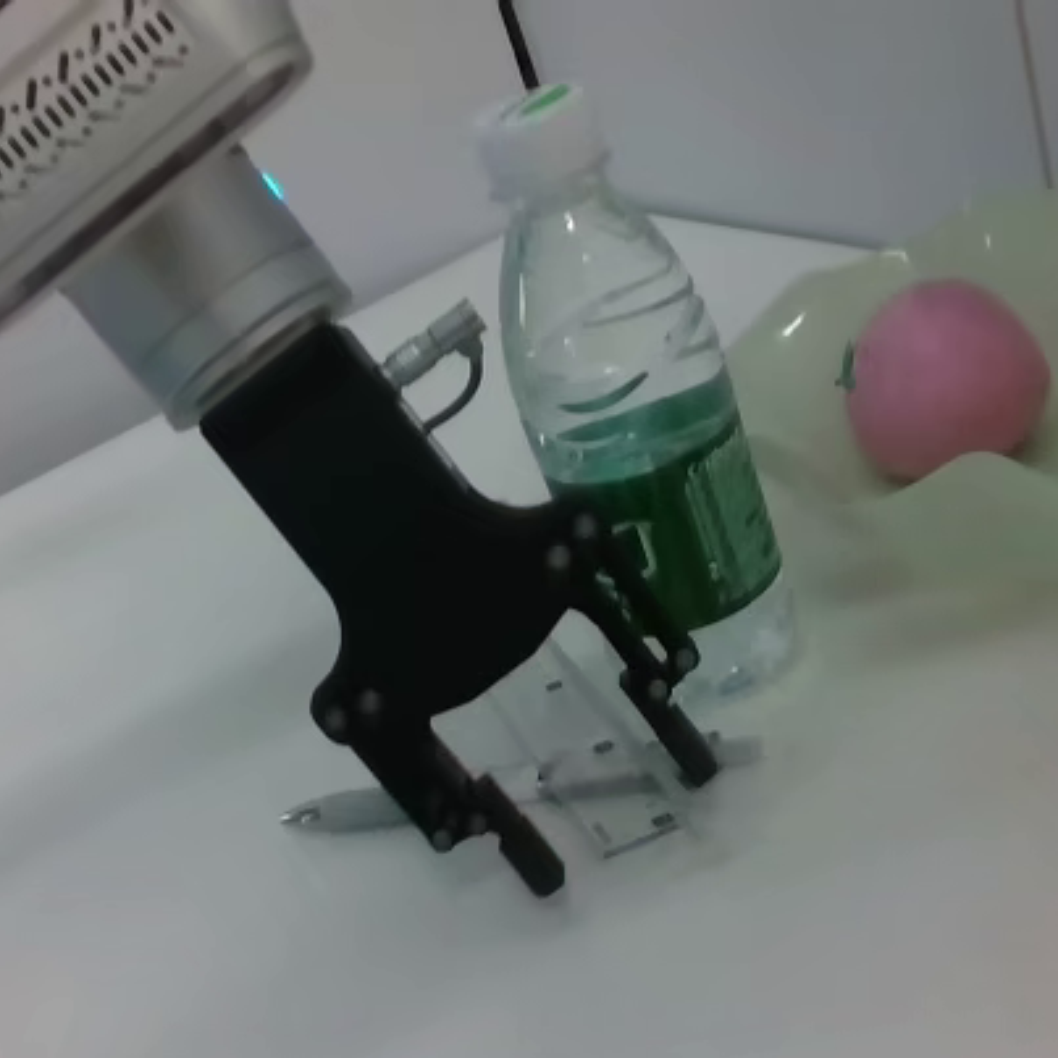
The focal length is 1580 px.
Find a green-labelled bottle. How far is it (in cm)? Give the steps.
Pixel: (644, 423)
Endpoints: (531, 89), (714, 686)
Size in pixels = sqrt((714 - 531)^2 + (686 - 89)^2) = 624 px
Real size ≈ 17.7 cm
Distance = focal length * real size / size in pixels = 1580 * 17.7 / 624 = 44.8 cm
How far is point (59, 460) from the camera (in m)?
0.919
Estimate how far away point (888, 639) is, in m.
0.479
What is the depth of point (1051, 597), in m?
0.470
